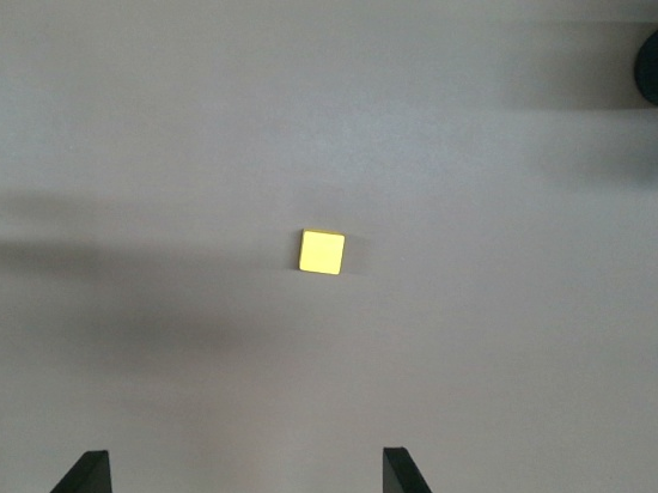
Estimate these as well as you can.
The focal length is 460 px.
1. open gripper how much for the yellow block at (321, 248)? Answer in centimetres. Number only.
5.0
